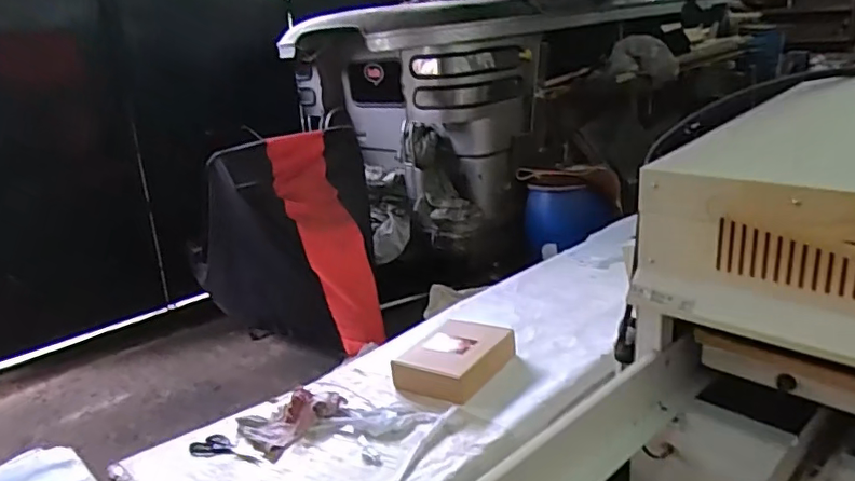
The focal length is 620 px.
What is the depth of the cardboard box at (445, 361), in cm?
155.2
